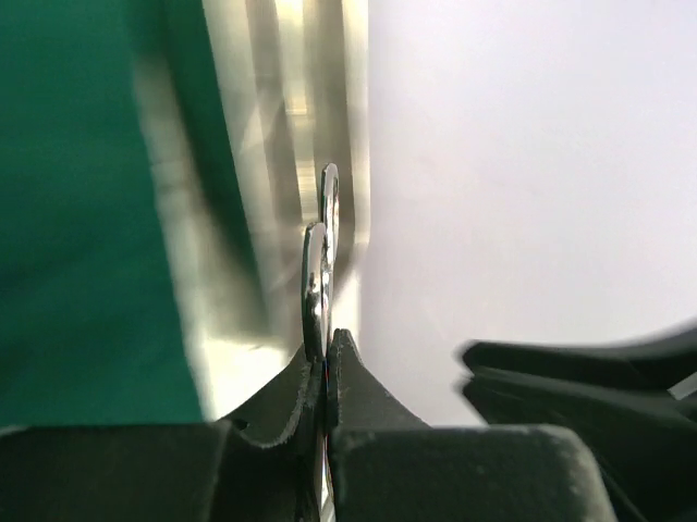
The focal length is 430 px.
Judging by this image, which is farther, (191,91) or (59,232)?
(191,91)

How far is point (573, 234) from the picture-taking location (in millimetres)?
469

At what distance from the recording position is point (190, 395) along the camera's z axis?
21.7cm

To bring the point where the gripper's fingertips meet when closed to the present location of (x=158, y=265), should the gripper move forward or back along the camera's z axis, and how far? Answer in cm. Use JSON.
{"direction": "forward", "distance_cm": 3.8}

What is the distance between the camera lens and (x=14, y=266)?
12.9cm

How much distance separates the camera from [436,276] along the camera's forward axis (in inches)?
20.78

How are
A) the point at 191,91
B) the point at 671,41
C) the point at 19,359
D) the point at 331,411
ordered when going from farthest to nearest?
the point at 671,41
the point at 191,91
the point at 19,359
the point at 331,411

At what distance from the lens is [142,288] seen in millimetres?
179

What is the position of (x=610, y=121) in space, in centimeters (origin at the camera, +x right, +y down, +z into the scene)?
(25.8, -14.5, 42.5)

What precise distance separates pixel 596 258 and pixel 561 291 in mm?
53

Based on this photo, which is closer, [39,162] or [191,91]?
[39,162]

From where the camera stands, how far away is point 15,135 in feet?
0.412

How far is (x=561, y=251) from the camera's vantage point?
0.478 meters

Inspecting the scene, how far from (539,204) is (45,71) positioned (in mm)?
452

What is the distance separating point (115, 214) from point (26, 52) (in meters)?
0.058

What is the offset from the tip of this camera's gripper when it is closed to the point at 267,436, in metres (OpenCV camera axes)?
(-0.005, 0.002, -0.084)

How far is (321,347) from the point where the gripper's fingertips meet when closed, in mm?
29

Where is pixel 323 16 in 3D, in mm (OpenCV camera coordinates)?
(-21, -162, 274)

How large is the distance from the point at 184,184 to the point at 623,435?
0.685 ft

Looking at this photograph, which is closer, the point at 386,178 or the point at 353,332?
the point at 386,178

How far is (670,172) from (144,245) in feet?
1.590

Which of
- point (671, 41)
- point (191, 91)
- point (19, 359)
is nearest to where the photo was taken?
point (19, 359)

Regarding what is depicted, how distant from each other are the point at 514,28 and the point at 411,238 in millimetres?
245

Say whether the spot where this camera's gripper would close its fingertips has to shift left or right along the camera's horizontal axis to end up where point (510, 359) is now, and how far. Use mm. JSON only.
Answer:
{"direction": "right", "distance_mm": 81}

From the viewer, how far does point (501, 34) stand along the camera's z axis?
1.399ft

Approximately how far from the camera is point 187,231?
0.204 meters

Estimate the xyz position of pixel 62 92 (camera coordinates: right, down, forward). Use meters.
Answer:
(-0.096, -0.056, 0.138)
